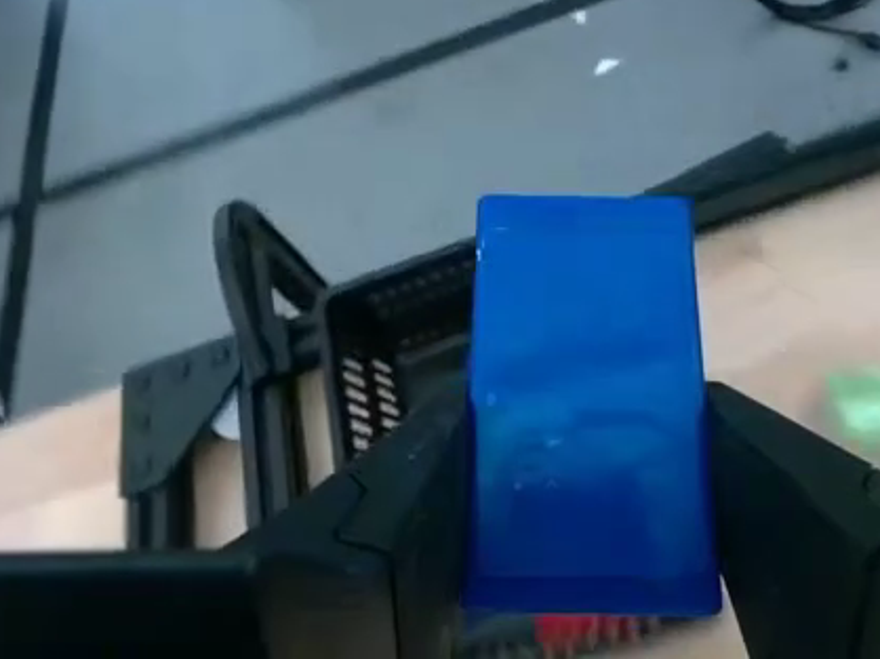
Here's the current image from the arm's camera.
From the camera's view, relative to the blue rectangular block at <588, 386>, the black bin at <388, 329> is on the left.
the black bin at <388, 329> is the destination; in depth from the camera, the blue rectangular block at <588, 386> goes farther
